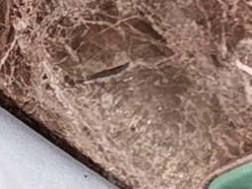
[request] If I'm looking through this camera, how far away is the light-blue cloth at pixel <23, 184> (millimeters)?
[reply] The light-blue cloth at pixel <23, 184> sits about 124 millimeters away.
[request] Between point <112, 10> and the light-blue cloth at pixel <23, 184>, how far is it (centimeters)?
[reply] About 7.3 centimeters apart.
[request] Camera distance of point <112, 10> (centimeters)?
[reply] Maybe 11.1 centimeters.
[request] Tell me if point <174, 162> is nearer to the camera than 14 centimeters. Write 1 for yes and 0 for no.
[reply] 1
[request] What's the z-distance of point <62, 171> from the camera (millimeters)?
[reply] I'd estimate 113 millimeters.
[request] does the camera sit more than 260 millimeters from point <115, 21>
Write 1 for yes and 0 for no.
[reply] 0
